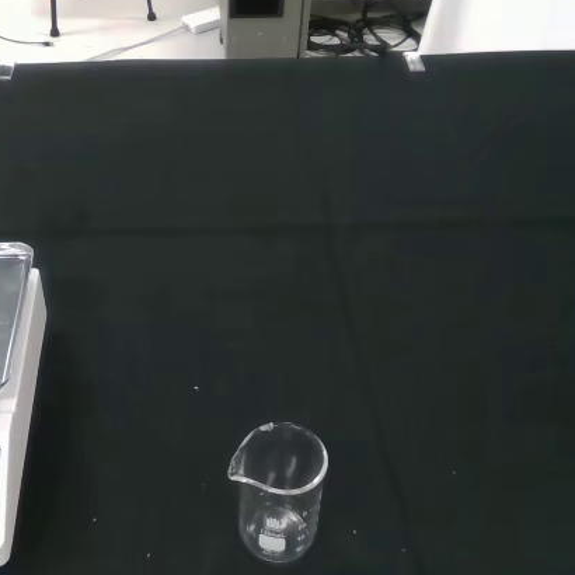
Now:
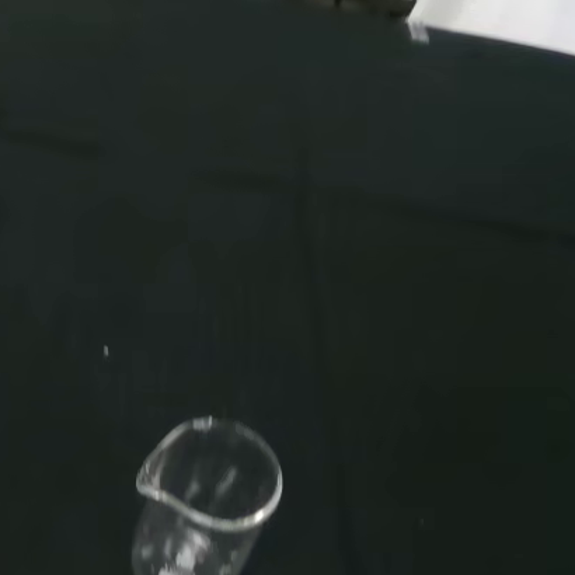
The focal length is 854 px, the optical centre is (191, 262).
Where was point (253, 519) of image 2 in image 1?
[312, 483]
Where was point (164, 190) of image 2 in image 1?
[220, 252]
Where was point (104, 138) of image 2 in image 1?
[167, 219]
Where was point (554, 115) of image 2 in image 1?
[546, 114]
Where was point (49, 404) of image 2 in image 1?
[162, 433]
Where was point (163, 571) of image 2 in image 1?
[261, 535]
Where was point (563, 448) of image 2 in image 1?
[566, 400]
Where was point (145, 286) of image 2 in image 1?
[217, 332]
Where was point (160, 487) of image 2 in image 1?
[245, 475]
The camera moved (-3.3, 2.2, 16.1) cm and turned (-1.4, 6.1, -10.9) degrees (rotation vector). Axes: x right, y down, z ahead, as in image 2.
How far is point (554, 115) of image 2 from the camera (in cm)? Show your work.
Match in image 1: (546, 114)
Lens distortion: small
With the camera's turn undone = (546, 114) rotated by (1.4, -6.1, 10.9) degrees = (467, 158)
Parallax in x = 467 − 554 = -87 px
Pixels from centre = 467 − 191 = 276 px
Depth = (focal length × move right − pixels from centre × move ahead) / parallax = (854 × (-3.3) − 276 × 16.1) / (-87) = (-2818.2 − 4443.6) / (-87) = -7261.8 / (-87) = 83.5 cm
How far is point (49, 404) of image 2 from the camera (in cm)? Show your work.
Match in image 1: (162, 433)
Lens distortion: small
With the camera's turn undone = (162, 433) rotated by (1.4, -6.1, 10.9) degrees = (41, 396)
Parallax in x = 41 − 49 = -8 px, too small to triangulate
Depth ≈ 45.0 cm
